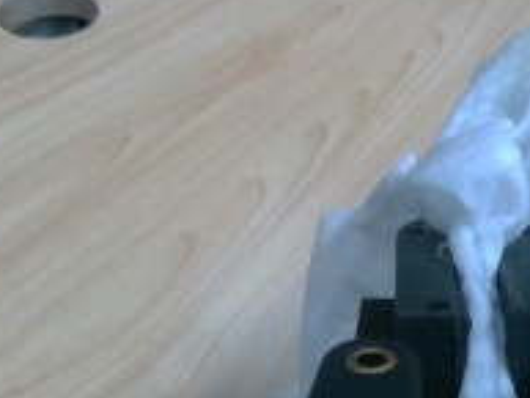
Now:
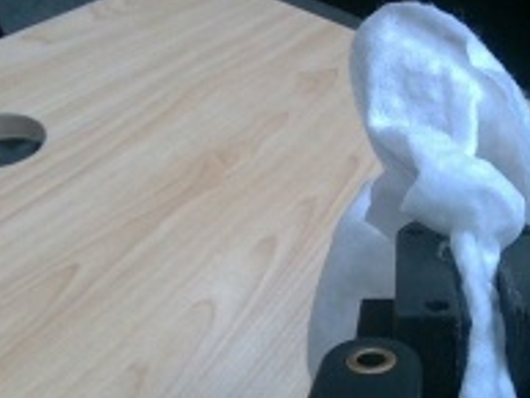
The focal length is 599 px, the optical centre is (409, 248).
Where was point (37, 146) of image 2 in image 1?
[89, 21]
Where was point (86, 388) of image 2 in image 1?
[138, 251]
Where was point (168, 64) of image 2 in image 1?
out of view
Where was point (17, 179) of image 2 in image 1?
[70, 51]
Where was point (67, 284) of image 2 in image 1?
[119, 153]
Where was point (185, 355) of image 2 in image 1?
[235, 228]
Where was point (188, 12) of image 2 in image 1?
out of view
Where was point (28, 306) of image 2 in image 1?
[82, 170]
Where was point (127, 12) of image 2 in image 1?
out of view
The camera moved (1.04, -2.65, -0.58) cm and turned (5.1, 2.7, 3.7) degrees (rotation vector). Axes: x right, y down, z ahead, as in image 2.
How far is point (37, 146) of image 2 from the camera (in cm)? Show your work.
Same point in image 1: (89, 21)
Lens distortion: small
Corrected for the turn = (89, 21) rotated by (-5.1, -2.7, -3.7) degrees = (49, 97)
Disparity in y = 97 − 146 = -49 px
Pixels from centre = 97 − 248 = -151 px
Depth = (focal length × move down − pixels from centre × move ahead) ÷ disparity = (599 × (-2.65) − (-151) × (-0.58)) ÷ (-49) = (-1587.35 − 87.58) ÷ (-49) = -1674.93 ÷ (-49) = 34.2 cm
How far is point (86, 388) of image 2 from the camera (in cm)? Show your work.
Same point in image 1: (138, 251)
Lens distortion: small
Corrected for the turn = (138, 251) rotated by (-5.1, -2.7, -3.7) degrees = (104, 324)
Disparity in y = 324 − 388 = -64 px
Pixels from centre = 324 − 248 = 76 px
Depth = (focal length × move down − pixels from centre × move ahead) ÷ disparity = (599 × (-2.65) − 76 × (-0.58)) ÷ (-64) = (-1587.35 − (-44.08)) ÷ (-64) = -1543.27 ÷ (-64) = 24.1 cm
